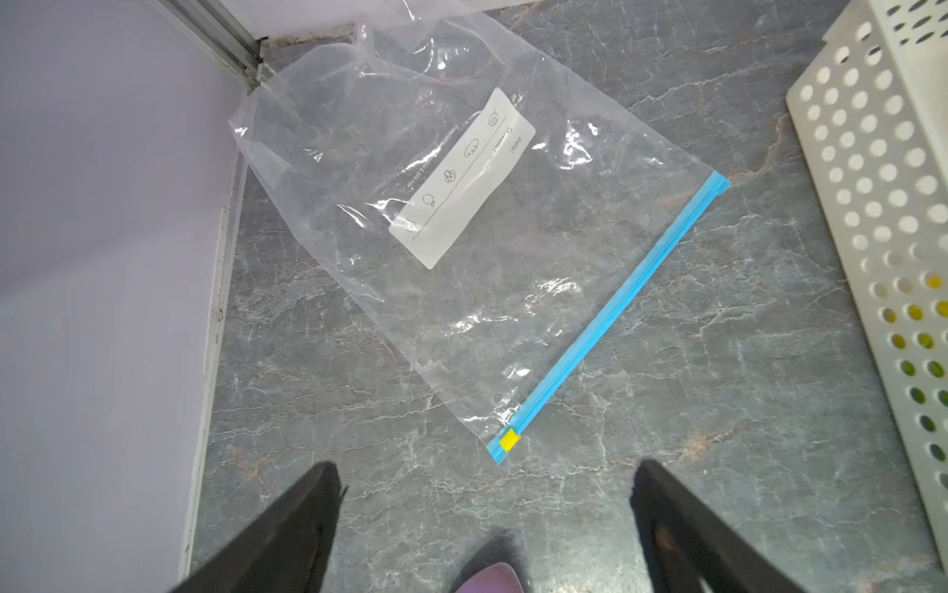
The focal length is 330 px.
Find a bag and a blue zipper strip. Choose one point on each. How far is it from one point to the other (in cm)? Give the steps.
Bag: at (472, 188), depth ≈ 29.6 cm
Blue zipper strip: at (716, 186), depth ≈ 25.4 cm
Difference across the image ≈ 18.7 cm
Depth difference = 29.6 − 25.4 = 4.2 cm
Distance = √(difference across the image² + depth difference²) = √(18.7² + 4.2²) = 19.2 cm
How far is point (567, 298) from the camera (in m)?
0.265
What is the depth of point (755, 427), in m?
0.227
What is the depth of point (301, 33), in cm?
39.0
